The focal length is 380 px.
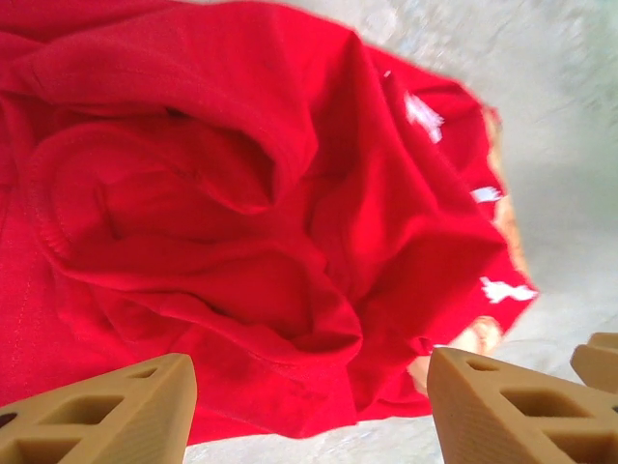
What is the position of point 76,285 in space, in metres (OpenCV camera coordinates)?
(-0.098, 0.024, 0.159)

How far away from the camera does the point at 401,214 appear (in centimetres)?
16.3

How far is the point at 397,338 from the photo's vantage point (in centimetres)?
17.4

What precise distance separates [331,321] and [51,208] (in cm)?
12.3

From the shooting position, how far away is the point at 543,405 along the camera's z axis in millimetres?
71

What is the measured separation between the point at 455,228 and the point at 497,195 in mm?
67

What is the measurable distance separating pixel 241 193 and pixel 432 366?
90 mm

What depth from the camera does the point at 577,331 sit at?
0.387 meters

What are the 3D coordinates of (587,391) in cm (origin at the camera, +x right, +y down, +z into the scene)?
(5.1, 2.9, 6.7)

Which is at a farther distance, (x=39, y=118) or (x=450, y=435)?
(x=39, y=118)

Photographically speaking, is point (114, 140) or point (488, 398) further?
point (114, 140)

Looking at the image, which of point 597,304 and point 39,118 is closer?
point 39,118

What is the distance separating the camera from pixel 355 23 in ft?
0.750

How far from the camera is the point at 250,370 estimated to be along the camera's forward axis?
0.141m

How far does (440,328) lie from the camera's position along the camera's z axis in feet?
0.512

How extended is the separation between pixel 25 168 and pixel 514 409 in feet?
0.574

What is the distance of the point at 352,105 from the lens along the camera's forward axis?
0.604 feet

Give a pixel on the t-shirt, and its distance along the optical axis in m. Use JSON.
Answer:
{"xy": [242, 243], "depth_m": 0.164}
